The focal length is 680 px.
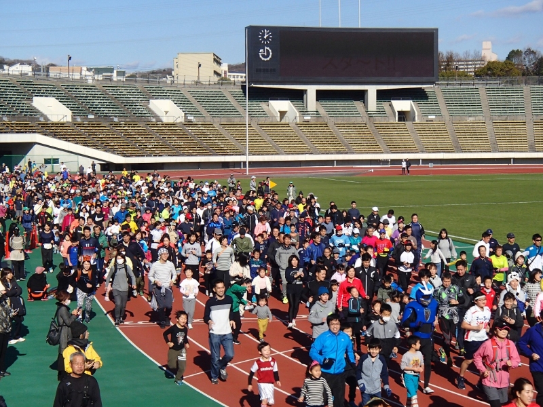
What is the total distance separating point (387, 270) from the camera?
20.0 m

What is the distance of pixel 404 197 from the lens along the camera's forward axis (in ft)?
135

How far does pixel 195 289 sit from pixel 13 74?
63.7m

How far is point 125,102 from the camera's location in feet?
233

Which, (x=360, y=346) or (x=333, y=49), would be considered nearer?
(x=360, y=346)

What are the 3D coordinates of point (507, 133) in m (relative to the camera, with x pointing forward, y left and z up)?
(75.50, -26.27, 7.82)

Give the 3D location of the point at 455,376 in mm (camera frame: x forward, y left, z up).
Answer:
(11750, -3194, -2994)

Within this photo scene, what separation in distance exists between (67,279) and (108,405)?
4.79 meters

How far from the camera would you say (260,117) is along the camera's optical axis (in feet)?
243

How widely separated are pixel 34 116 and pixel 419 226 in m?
49.6

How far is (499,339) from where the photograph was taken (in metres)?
8.95

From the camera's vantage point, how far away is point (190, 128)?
228ft

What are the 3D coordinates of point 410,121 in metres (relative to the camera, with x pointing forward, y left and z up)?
(76.62, -15.69, 9.24)

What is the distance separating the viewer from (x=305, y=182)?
2062 inches

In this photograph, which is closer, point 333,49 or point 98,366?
point 98,366

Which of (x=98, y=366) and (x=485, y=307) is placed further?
(x=485, y=307)

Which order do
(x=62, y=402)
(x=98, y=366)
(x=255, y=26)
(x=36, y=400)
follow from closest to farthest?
(x=62, y=402) → (x=98, y=366) → (x=36, y=400) → (x=255, y=26)

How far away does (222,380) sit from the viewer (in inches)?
450

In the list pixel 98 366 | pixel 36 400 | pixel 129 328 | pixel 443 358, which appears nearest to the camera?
pixel 98 366

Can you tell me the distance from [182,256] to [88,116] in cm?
5116

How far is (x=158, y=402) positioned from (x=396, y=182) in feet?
142

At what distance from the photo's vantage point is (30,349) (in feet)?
42.7

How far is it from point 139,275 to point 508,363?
10511 millimetres
